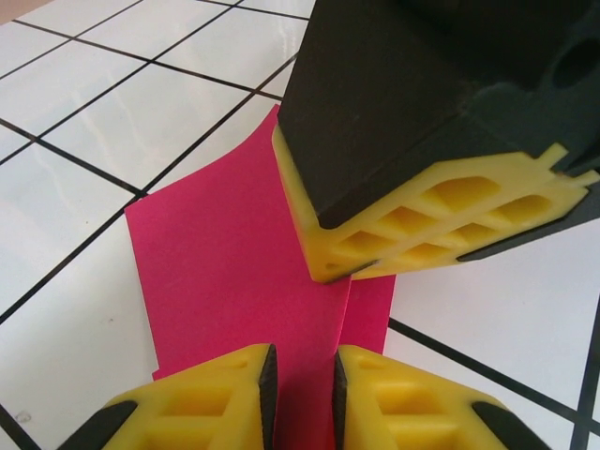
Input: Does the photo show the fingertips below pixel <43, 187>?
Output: yes
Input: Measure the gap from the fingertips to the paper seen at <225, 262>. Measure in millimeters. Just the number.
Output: 67
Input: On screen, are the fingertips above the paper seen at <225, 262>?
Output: no
